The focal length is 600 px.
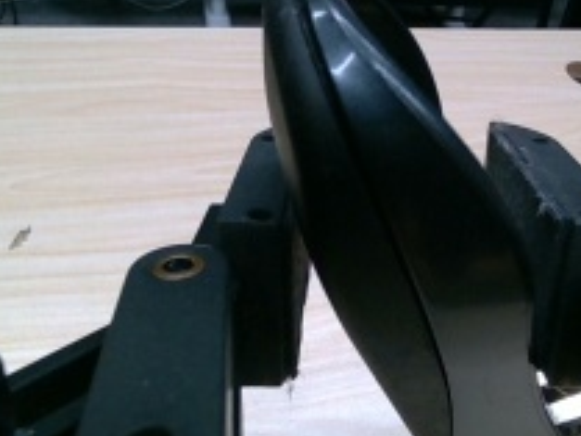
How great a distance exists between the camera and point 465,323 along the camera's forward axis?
79 millimetres

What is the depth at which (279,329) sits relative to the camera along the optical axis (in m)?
0.08

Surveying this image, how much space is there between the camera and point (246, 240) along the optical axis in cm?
7.8

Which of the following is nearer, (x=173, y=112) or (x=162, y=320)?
(x=162, y=320)

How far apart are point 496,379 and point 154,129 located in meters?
0.33

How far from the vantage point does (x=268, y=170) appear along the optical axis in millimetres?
93

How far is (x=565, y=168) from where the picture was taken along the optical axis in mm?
89

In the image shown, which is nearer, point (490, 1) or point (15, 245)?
point (15, 245)

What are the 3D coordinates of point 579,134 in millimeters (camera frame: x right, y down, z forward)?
(216, -62, 427)

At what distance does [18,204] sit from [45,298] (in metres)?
0.07

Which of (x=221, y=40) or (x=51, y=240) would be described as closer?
(x=51, y=240)

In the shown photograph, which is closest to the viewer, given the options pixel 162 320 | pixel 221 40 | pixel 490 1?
pixel 162 320

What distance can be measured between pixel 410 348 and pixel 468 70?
0.44m

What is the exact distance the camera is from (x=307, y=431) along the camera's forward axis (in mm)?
255

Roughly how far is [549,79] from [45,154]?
385 mm

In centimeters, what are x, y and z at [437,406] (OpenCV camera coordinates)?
(2.2, 2.8, 9.0)

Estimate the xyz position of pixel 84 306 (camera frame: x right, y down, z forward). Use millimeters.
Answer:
(-93, 40, 290)

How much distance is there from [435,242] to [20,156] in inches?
13.10

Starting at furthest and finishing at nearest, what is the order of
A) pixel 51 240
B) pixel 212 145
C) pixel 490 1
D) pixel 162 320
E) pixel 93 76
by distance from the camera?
pixel 490 1, pixel 93 76, pixel 212 145, pixel 51 240, pixel 162 320

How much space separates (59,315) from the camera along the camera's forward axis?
28.6 cm

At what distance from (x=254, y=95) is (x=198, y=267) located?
0.36 metres

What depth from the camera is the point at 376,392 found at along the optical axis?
269 millimetres

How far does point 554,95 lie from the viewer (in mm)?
462
